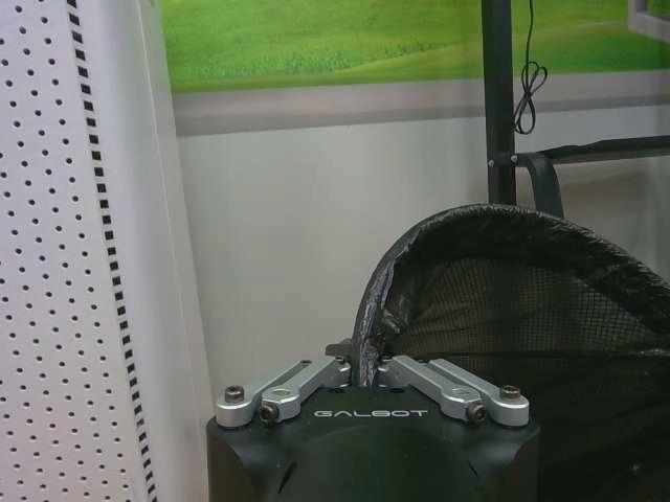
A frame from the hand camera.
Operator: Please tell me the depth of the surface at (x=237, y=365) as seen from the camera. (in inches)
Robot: around 36.0in
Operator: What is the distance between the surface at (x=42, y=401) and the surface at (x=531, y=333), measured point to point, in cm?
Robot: around 40.9cm
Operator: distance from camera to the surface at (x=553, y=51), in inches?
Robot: around 37.5in
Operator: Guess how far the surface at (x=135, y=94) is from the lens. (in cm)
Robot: around 39.3cm
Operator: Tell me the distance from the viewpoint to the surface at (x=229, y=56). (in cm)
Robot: around 83.3cm
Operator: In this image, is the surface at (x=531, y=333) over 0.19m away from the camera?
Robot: yes
